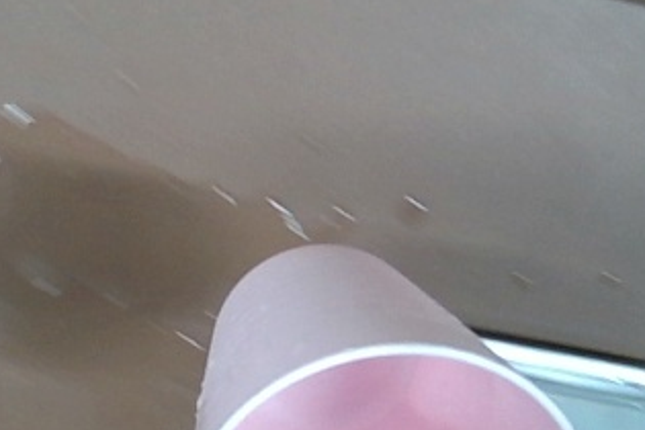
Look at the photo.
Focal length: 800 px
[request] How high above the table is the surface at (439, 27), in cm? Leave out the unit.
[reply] 0.0
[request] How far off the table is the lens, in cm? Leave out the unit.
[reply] 29.4
